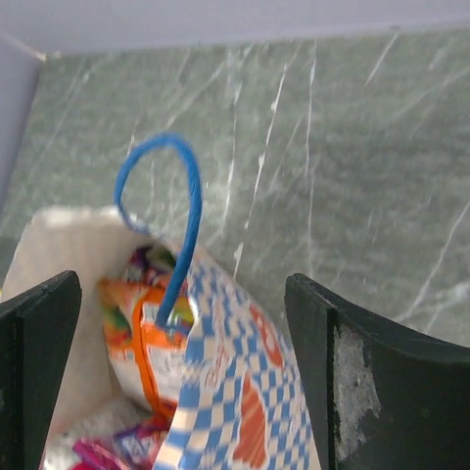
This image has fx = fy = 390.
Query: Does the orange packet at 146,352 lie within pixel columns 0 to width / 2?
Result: Yes.
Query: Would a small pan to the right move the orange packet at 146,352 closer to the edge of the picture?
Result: Yes.
